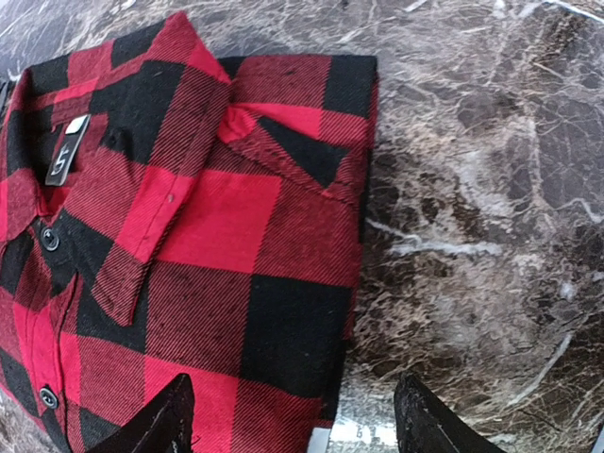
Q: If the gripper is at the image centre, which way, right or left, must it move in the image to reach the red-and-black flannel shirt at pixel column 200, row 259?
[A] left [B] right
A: [A] left
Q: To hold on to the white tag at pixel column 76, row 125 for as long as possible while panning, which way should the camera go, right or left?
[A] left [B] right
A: [A] left
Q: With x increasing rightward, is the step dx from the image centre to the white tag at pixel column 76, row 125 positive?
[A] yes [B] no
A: [B] no
